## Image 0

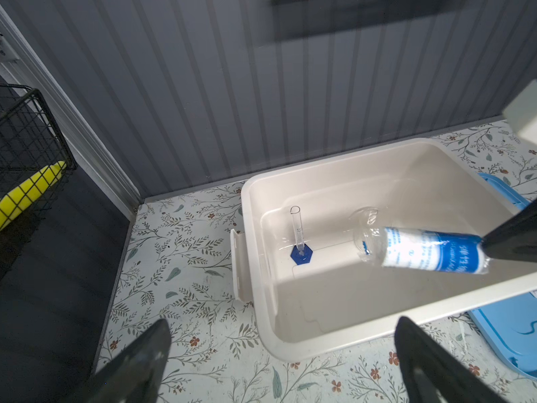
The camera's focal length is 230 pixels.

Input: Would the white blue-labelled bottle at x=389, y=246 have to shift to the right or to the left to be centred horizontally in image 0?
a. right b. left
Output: b. left
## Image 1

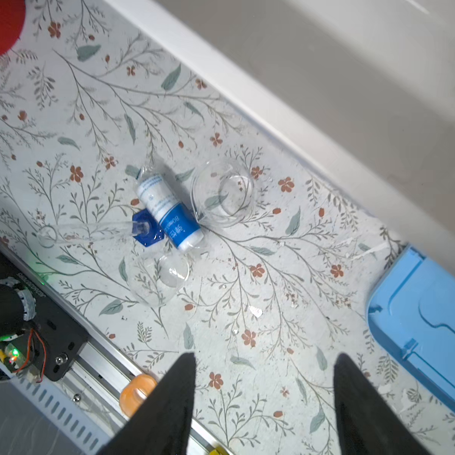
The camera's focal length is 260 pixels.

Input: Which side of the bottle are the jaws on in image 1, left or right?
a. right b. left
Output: a. right
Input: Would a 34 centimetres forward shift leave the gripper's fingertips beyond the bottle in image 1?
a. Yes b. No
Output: a. Yes
